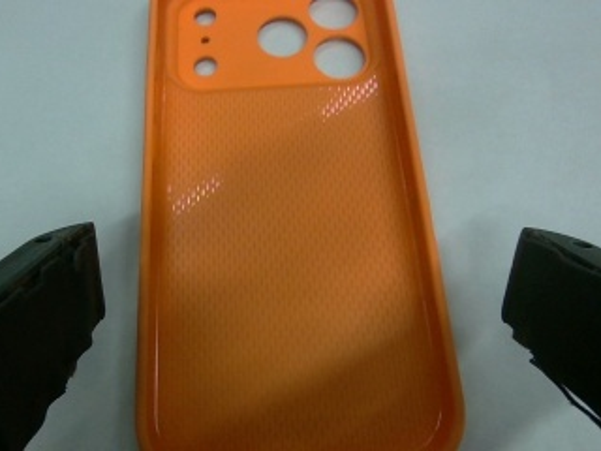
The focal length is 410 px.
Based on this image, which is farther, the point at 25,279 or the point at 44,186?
the point at 44,186

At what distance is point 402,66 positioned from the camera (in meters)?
0.129

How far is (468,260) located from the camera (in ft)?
0.381

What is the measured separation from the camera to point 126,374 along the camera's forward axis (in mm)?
102

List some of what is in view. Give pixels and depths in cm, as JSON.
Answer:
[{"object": "orange phone case", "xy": [293, 233], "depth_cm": 11.4}]

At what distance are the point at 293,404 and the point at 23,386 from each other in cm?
6.1

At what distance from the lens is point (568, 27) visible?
0.144 meters

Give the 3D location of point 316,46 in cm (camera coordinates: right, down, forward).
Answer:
(0.5, -5.9, 13.5)

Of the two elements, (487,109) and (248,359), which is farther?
(487,109)

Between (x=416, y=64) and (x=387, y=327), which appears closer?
(x=387, y=327)

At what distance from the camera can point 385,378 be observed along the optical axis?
104 mm

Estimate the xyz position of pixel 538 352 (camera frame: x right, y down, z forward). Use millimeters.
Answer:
(44, 24, 80)

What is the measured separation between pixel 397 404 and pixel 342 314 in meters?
0.025

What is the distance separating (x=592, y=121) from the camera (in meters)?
0.132

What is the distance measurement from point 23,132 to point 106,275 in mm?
57

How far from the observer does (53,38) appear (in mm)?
133

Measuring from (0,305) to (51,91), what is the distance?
0.097 meters

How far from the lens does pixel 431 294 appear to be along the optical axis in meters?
0.109
